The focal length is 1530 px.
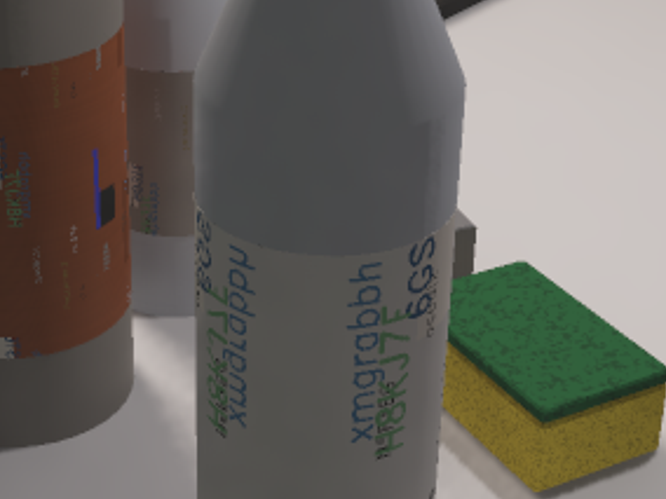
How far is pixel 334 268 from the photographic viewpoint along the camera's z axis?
16.21 inches

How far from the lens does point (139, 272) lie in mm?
652

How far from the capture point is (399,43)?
395 millimetres

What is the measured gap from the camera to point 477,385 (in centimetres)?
58.0

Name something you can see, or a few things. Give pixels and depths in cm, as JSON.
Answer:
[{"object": "bottle", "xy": [167, 19], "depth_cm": 59.2}, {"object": "sponge", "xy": [547, 378], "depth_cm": 56.4}]

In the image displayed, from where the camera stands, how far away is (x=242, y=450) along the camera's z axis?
17.74 inches

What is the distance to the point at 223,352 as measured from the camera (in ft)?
1.443

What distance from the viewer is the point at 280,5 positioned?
392 mm
